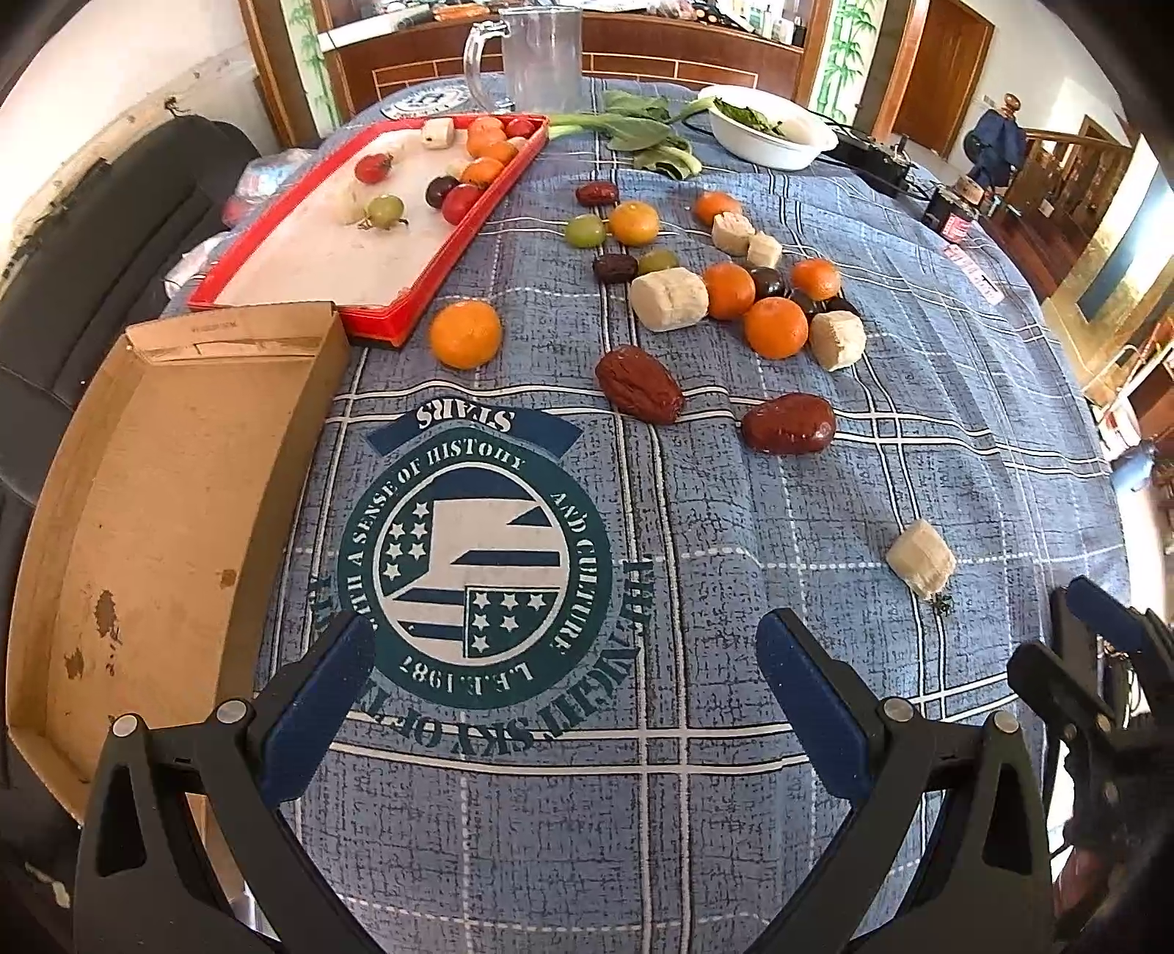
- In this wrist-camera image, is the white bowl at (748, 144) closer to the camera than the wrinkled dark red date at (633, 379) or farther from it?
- Farther
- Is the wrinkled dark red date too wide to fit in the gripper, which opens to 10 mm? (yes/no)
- Yes
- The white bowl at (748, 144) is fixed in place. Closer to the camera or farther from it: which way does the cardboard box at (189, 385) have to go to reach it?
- Farther
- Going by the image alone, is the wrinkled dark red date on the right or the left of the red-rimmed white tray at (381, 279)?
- Right
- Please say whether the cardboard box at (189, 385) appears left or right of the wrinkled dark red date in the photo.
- Left
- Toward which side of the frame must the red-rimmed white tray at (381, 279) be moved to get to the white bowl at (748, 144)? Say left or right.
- Right
